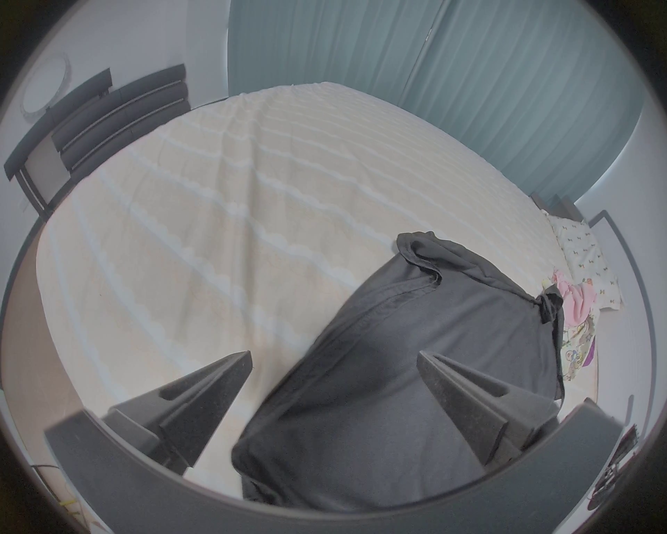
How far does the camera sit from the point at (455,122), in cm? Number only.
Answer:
89
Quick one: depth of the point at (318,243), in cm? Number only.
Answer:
20
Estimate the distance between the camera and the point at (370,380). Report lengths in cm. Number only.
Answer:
14
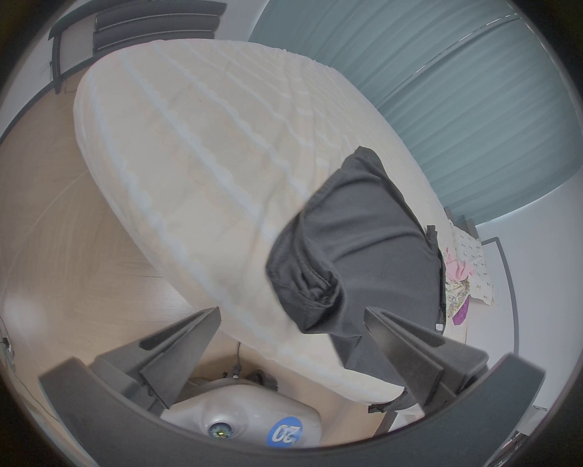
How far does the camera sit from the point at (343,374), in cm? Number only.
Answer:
15
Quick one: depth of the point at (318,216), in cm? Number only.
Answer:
19
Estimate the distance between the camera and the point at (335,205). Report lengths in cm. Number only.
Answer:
21
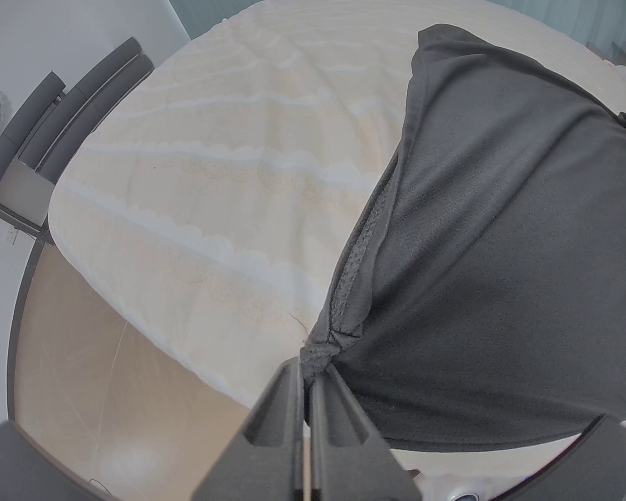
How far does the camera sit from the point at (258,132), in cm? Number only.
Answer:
16
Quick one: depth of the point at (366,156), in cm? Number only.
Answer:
14
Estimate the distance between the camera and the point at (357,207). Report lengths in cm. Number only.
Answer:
12
